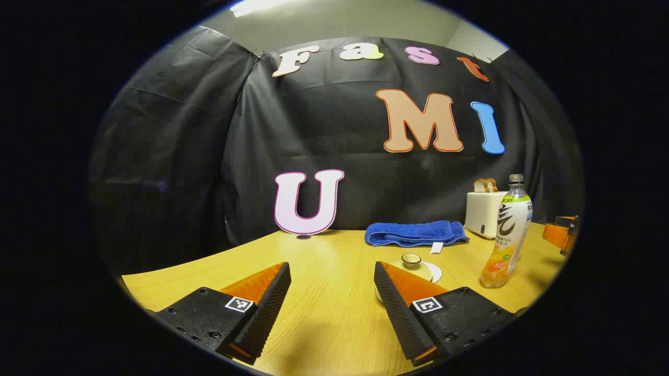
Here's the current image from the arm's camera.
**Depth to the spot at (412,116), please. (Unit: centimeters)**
58 cm

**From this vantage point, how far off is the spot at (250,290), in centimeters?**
8 cm

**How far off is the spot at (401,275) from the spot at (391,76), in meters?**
0.87 m

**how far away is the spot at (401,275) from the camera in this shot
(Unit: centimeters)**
11 cm

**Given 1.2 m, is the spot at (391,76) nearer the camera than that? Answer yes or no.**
yes

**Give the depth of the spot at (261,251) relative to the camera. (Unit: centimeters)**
39 cm

